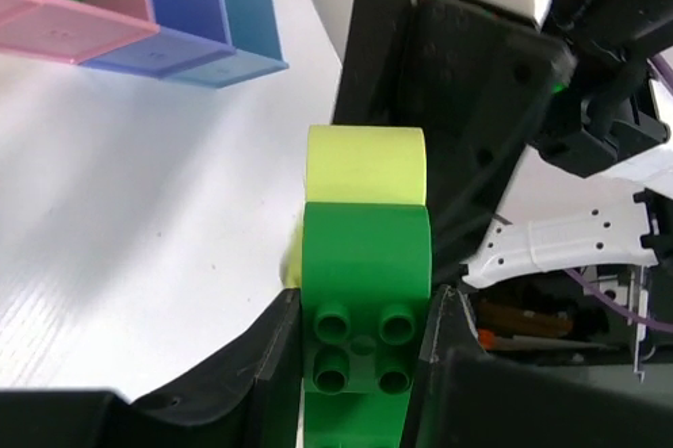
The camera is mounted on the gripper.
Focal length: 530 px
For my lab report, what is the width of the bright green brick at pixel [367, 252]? Looks like 3 centimeters.
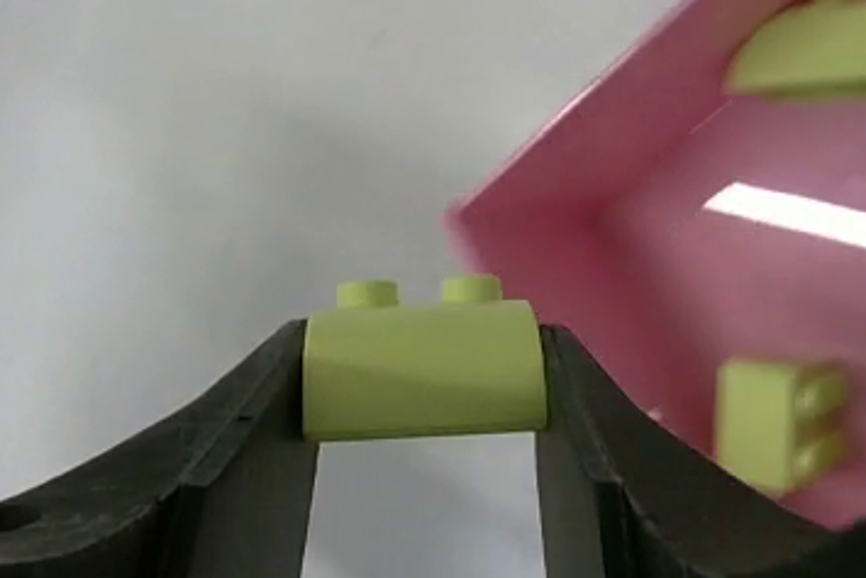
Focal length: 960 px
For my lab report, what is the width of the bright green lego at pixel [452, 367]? Looks like 2 centimeters.
